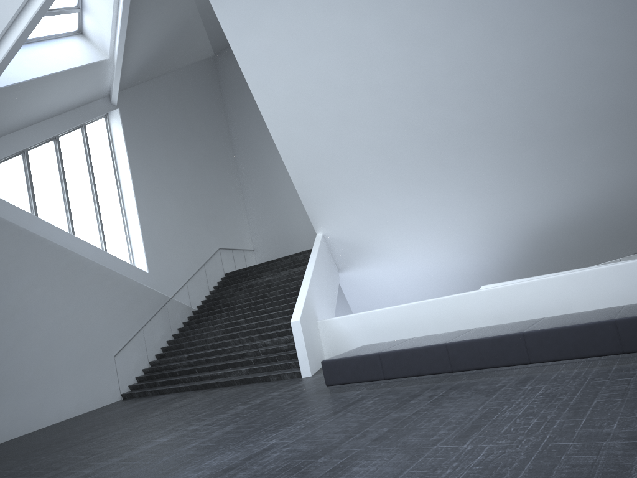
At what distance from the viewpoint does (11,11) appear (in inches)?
406

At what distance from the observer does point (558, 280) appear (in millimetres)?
10815

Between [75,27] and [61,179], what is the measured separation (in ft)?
14.4

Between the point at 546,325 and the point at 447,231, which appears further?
the point at 447,231

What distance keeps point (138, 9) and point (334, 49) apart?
6.73 m

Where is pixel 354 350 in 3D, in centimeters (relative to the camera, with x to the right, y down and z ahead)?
(66, 202, 1004)

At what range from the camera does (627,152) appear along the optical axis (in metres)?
11.3

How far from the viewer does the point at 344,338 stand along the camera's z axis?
1367 centimetres

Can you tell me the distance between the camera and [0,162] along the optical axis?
14.6 meters

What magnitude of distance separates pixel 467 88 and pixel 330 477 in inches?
347

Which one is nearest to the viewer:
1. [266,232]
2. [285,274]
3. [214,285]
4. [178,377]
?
[178,377]

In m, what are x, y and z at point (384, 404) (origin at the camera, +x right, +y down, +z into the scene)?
(0.91, 2.27, 7.60)

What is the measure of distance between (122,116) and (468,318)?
13882 mm

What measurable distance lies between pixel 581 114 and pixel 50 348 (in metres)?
13.5

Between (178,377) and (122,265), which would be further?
(122,265)

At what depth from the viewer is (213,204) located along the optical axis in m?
24.0

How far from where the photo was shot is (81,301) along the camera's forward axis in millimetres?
15410

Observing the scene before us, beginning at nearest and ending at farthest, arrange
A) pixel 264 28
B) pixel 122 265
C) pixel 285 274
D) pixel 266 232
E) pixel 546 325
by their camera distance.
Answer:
pixel 546 325 → pixel 264 28 → pixel 122 265 → pixel 285 274 → pixel 266 232

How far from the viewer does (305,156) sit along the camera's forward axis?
1513 cm

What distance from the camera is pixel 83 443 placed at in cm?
974

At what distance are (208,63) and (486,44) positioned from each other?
1929 cm

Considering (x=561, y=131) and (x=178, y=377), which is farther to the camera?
(x=178, y=377)

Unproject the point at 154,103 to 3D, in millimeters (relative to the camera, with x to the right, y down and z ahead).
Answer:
(-6377, -5264, 21462)
